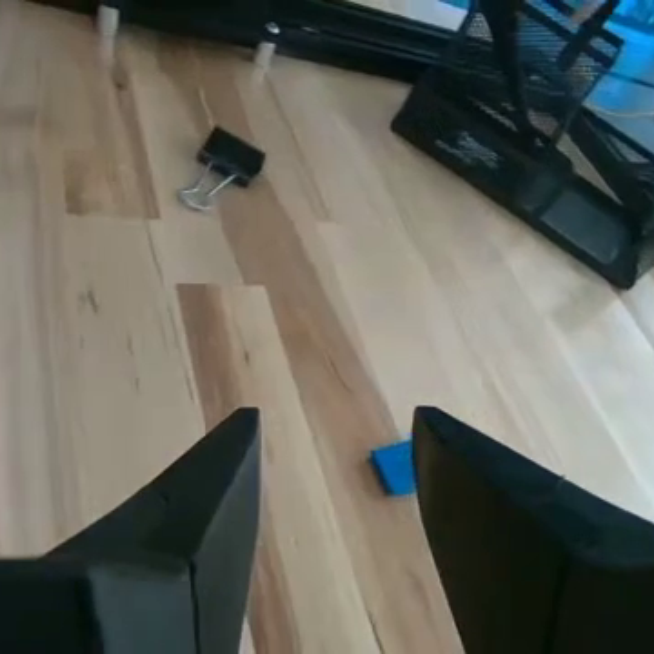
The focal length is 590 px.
**Is the binder clip less or more of a hazard to an arm working on the right side of the view than to one on the left?**
less

**To get the binder clip sliding away from the blue eraser, which side of it do I hit, right or left, camera view?**
right

